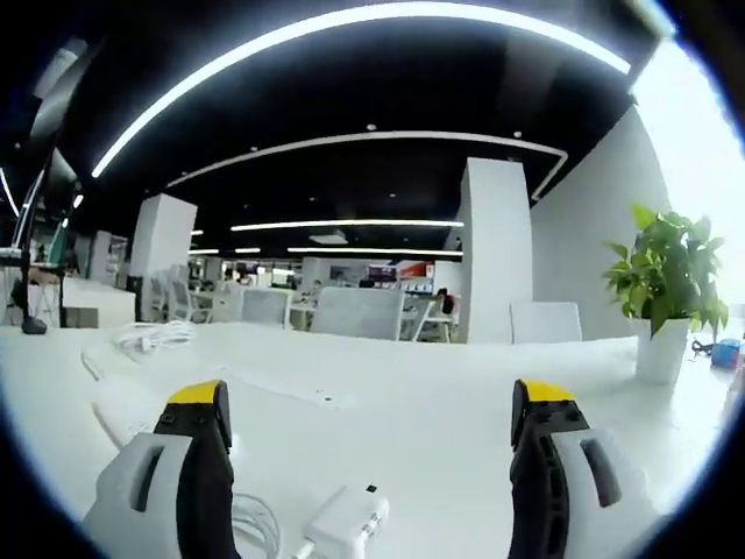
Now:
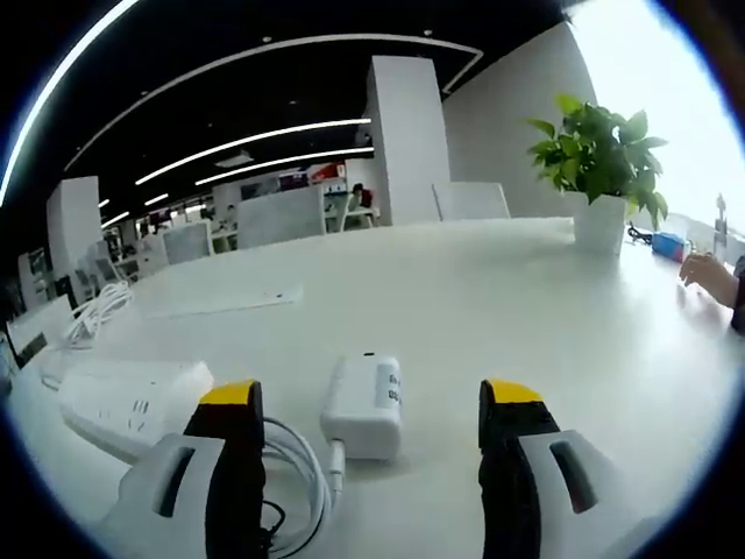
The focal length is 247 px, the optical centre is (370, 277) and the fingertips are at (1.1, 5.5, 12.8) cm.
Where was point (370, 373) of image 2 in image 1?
[361, 505]
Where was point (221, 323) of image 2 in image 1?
[267, 404]
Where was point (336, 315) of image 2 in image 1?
[371, 436]
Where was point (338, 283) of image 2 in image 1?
[386, 402]
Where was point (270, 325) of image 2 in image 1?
[309, 424]
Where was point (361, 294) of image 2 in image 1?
[403, 420]
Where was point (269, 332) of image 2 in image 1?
[305, 431]
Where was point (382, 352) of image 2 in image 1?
[385, 490]
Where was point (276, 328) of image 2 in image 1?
[312, 430]
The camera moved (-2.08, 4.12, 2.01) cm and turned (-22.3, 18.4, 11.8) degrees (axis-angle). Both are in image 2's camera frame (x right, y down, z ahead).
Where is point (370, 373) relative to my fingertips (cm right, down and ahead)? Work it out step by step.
In image 1: (361, 505)
Lens distortion: too large to triangulate
Depth by eye ~ 11.1 cm
Right of the camera ~ 0.0 cm
Down from the camera ~ 4.6 cm
Offset = (right, down, depth) - fingertips = (0.0, 4.6, 11.1) - (1.1, 5.5, 12.8) = (-1.1, -0.9, -1.7) cm
If I closed now, would that point be between the fingertips? yes
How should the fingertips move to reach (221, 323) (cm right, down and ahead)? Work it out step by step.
In image 1: (267, 404)
Lens distortion: too large to triangulate
Depth by eye ~ 26.4 cm
Right of the camera ~ -18.6 cm
Down from the camera ~ 5.7 cm
Offset = (right, down, depth) - fingertips = (-18.6, 5.7, 26.4) - (1.1, 5.5, 12.8) = (-19.7, 0.2, 13.6) cm
If I closed now, would that point be between the fingertips? no
